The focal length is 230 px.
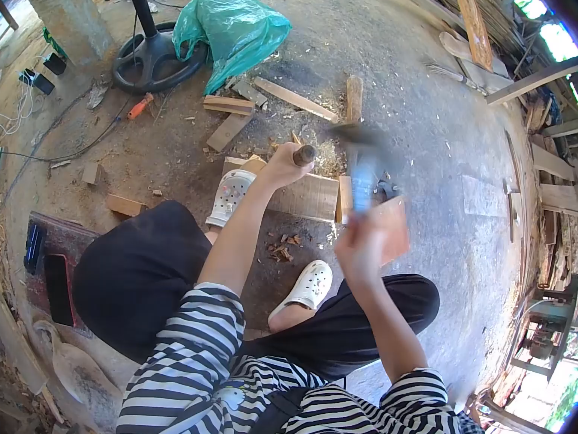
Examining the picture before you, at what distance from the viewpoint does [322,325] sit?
17.80 inches

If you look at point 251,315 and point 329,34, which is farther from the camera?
point 329,34

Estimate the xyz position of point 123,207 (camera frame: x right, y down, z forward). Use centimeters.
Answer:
(-46.6, -3.0, 53.4)

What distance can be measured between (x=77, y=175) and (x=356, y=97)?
3.336ft

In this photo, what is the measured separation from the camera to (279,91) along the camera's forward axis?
69.4 centimetres

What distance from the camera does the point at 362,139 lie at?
774 mm

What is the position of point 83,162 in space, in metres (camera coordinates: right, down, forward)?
(-0.690, -0.197, 0.532)

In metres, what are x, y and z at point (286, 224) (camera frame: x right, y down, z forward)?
(-0.008, 0.021, 0.685)

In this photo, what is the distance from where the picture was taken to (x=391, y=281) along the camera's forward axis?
0.421 meters

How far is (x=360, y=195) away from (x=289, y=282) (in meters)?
0.374

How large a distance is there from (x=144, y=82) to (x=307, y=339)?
89.4cm

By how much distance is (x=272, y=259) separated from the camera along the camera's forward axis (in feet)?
2.205

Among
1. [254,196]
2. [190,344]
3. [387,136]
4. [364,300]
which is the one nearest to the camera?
[190,344]

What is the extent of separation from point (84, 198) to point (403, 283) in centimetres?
92.8

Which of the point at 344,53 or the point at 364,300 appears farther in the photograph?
the point at 344,53

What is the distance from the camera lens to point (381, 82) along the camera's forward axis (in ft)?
2.749

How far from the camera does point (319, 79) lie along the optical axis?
2.466 feet

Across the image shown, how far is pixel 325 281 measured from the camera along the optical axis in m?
0.665

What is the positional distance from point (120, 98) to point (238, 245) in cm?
72.1

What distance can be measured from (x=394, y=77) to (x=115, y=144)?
1.183 meters

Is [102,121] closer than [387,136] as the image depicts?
Yes

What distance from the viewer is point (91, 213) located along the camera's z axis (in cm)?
53.8

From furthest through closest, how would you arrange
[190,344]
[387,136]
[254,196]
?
1. [387,136]
2. [254,196]
3. [190,344]
